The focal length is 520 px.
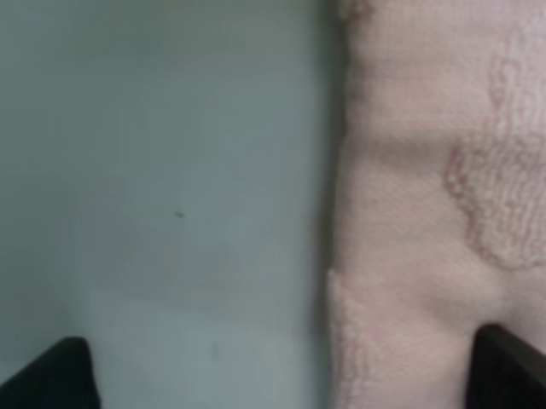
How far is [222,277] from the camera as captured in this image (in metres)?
0.117

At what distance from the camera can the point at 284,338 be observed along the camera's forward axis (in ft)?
0.399

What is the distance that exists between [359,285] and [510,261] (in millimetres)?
30

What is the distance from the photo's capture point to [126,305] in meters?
0.120

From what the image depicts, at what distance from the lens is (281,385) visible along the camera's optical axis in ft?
0.410

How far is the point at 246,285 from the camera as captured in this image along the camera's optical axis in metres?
0.117

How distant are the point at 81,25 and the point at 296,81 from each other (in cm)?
4.2

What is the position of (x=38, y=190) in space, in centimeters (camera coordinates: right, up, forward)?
(-5.0, 0.3, 11.1)

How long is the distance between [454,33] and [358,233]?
0.133ft

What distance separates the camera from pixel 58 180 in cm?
11.1

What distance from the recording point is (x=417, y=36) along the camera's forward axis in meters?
0.092

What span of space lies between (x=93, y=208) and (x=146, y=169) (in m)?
0.015

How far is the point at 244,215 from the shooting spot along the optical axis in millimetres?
111

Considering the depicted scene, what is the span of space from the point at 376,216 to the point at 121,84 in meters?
0.056

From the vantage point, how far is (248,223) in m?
0.112

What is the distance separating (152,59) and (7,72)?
1.15 inches

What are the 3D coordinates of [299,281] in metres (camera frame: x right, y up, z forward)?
(0.006, -0.017, 0.116)

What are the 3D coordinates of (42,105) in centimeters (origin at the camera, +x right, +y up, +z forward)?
(-4.7, 2.0, 10.5)
